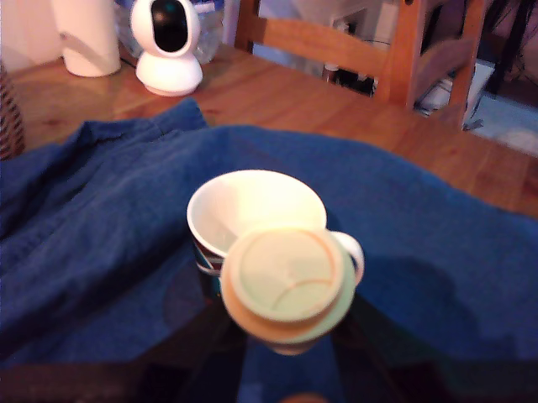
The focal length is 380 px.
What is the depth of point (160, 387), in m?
0.059
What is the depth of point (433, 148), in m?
0.453
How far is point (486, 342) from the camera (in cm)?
24.6
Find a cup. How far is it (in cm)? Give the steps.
Pixel: (290, 279)
Edge pixels: (226, 257), (348, 308)
Span in pixels = √((348 − 226)² + (308 − 257)²) = 132 px
Physical span ≈ 3.3 cm
Depth = focal length × physical span / span in pixels = 380 × 3.3 / 132 = 9.5 cm
